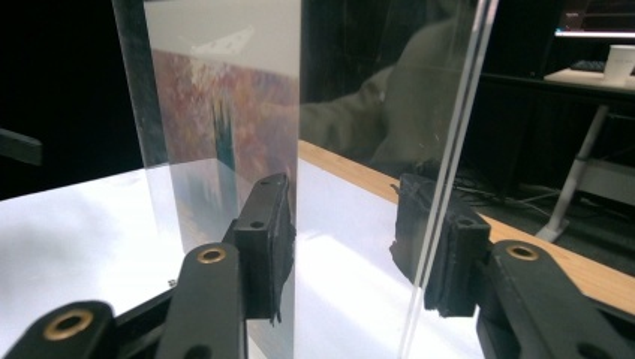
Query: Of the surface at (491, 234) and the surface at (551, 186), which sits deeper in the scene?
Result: The surface at (551, 186)
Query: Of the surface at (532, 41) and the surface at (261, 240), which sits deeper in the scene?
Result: The surface at (532, 41)
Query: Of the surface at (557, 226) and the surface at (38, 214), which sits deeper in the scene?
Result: The surface at (557, 226)
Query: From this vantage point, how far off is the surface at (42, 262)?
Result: 34.1 cm
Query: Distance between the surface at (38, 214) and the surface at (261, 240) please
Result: 48.8 cm
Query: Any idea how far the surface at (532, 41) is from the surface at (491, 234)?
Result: 138.6 cm
